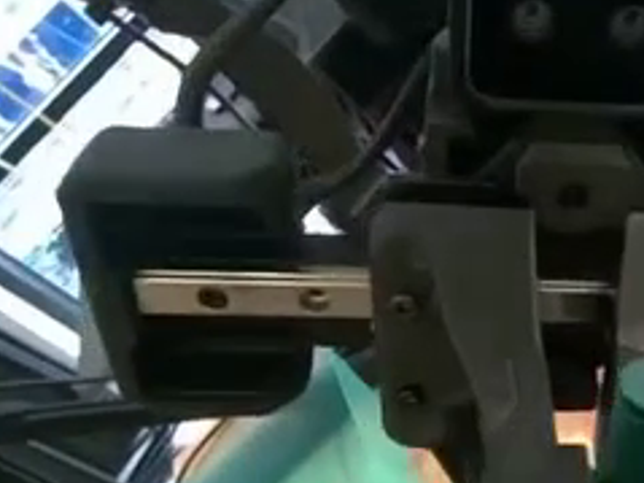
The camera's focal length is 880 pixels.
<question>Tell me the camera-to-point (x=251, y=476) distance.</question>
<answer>0.767m.</answer>
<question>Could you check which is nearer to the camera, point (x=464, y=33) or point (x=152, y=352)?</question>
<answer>Point (x=464, y=33).</answer>
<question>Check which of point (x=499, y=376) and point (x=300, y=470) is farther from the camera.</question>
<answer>Point (x=300, y=470).</answer>
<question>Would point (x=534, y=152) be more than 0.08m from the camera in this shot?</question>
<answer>Yes.</answer>
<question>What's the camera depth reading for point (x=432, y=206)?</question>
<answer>0.168m.</answer>
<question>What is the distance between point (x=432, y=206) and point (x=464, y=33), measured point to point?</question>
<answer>0.032m.</answer>
